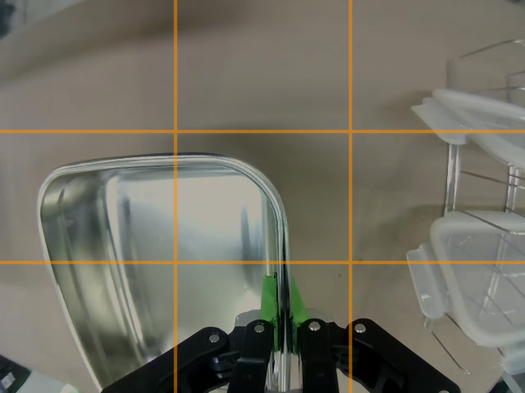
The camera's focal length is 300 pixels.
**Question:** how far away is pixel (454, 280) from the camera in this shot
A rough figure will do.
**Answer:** about 7 inches

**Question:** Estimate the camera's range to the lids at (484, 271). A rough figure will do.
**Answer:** about 11 inches

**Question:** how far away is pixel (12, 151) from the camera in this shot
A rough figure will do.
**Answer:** about 12 inches

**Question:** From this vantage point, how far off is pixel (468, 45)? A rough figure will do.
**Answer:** about 9 inches

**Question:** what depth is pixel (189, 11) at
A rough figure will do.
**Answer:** about 9 inches

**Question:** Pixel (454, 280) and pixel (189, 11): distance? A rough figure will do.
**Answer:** about 13 inches

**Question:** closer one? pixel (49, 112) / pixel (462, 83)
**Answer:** pixel (462, 83)

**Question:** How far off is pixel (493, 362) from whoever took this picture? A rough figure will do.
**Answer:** about 12 inches

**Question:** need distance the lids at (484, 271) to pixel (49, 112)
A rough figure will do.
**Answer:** about 21 inches

